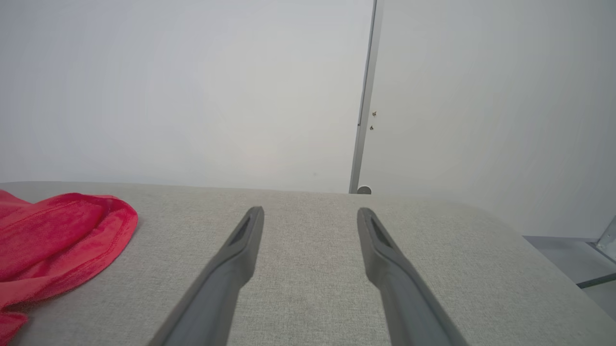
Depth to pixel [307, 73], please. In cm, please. 53.5
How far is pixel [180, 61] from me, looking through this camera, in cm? 52.2
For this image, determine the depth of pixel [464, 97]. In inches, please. 24.2
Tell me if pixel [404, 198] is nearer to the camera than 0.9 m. yes
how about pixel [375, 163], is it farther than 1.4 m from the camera no
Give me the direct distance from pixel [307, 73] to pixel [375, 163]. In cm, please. 31.6
